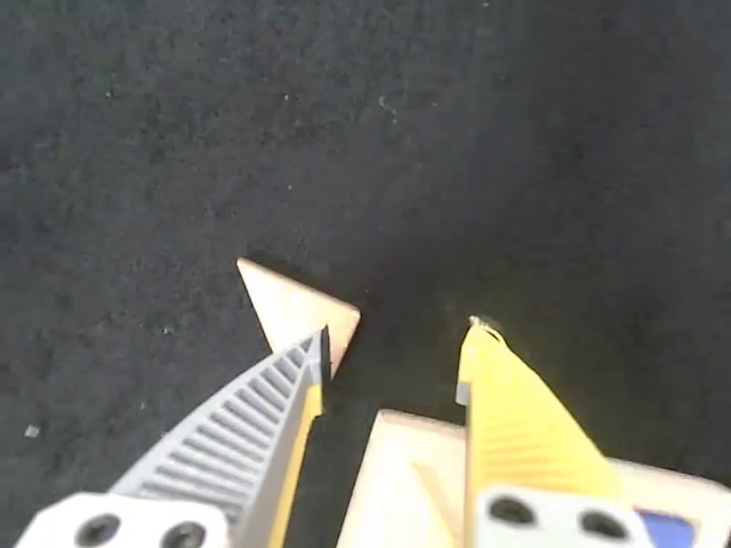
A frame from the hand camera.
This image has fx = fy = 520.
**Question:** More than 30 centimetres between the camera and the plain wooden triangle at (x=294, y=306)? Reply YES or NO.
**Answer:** NO

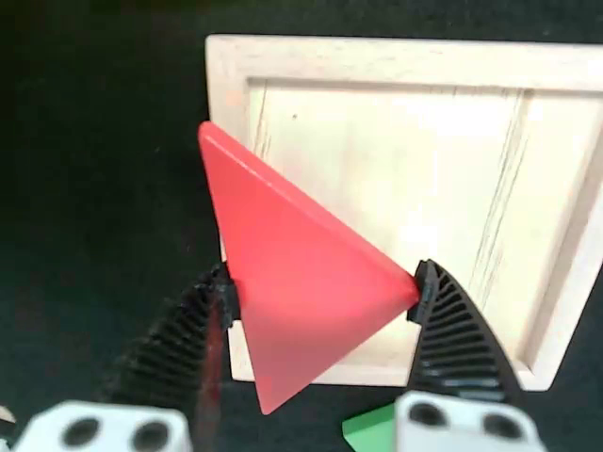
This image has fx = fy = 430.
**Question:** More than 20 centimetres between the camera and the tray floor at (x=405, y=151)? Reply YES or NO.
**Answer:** NO

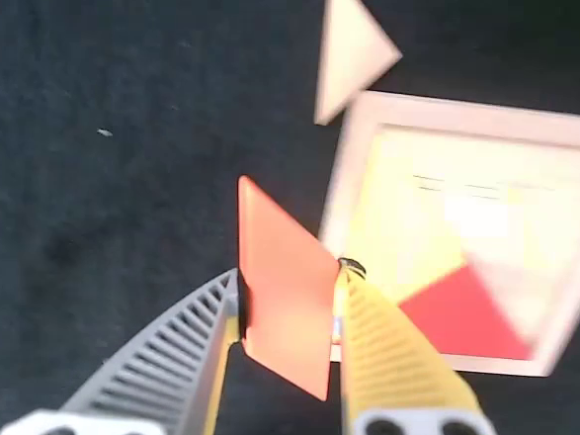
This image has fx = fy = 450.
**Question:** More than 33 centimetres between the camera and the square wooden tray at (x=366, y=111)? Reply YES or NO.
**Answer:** NO

